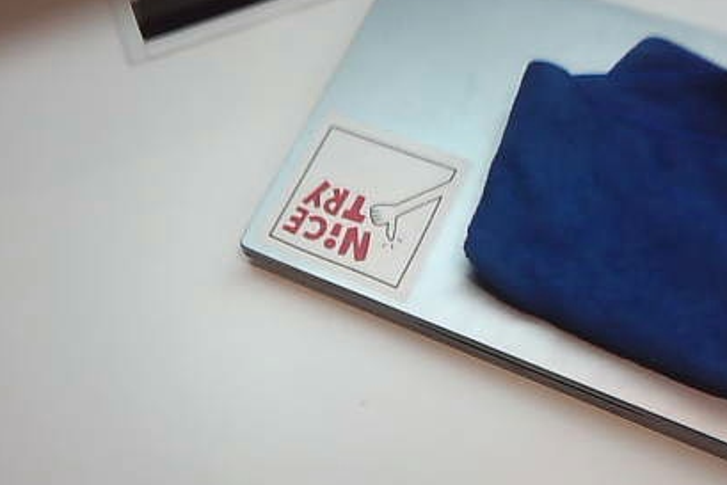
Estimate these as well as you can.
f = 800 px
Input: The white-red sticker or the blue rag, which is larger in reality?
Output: The blue rag.
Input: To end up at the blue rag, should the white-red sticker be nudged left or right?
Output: Right.
